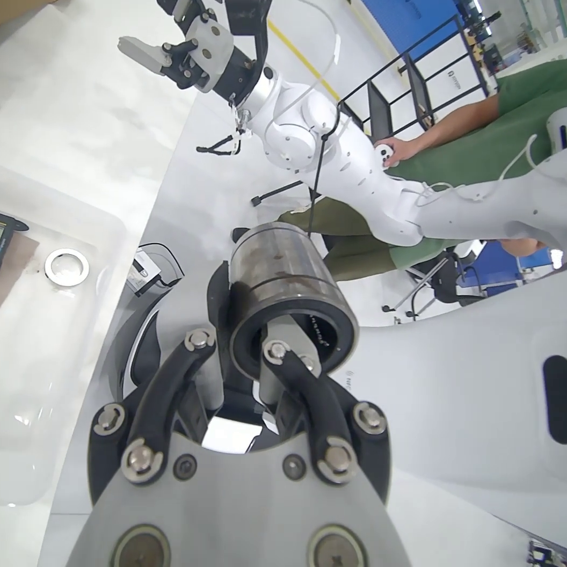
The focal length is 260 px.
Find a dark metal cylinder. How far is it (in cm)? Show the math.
Location: (280, 274)
Endpoints: (230, 304), (341, 293)
Size in the image = √((341 − 230)² + (304 − 293)²) = 112 px
Actual size ≈ 5.0 cm
Distance from the camera = focal length × actual size / size in the image = 260 × 5.0 / 112 = 11.6 cm
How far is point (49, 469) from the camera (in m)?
0.29
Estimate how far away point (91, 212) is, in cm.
29.0
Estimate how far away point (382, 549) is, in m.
0.05
